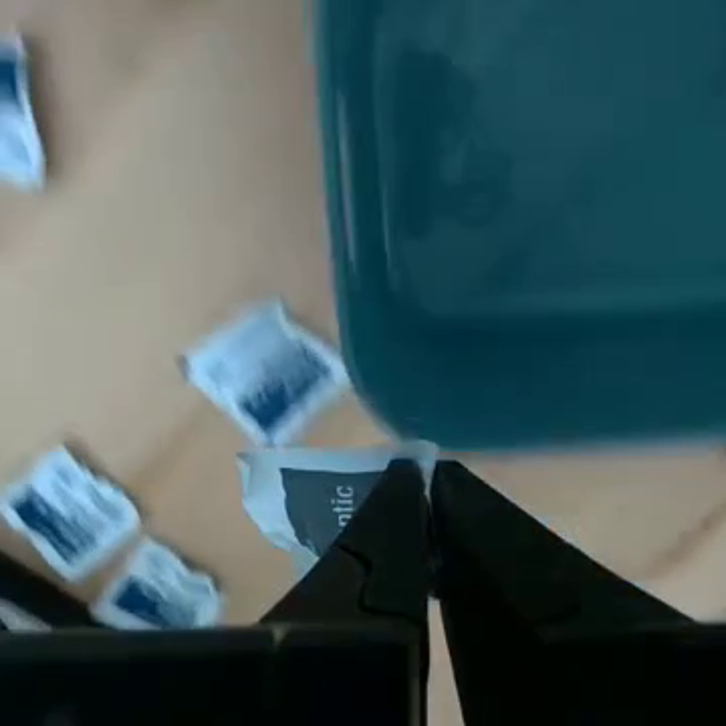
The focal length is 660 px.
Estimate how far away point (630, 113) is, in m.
0.214
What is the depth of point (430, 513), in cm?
8.7
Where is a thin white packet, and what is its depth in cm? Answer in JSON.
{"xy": [65, 507], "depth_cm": 26.7}
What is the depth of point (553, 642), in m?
0.054
